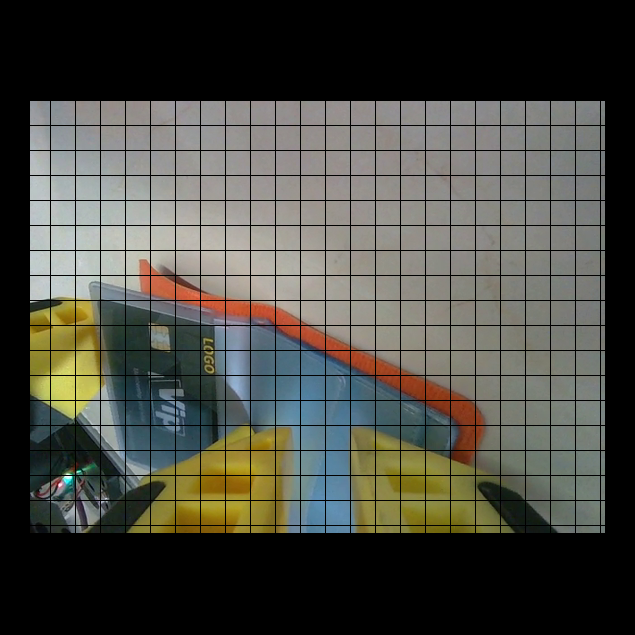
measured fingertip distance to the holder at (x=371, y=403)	1.8 cm.
